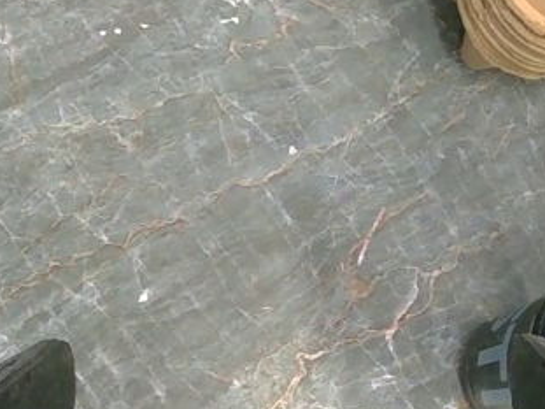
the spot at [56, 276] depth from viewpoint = 34.3 centimetres
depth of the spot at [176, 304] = 35.4 centimetres
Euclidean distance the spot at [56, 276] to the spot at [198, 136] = 9.7 centimetres
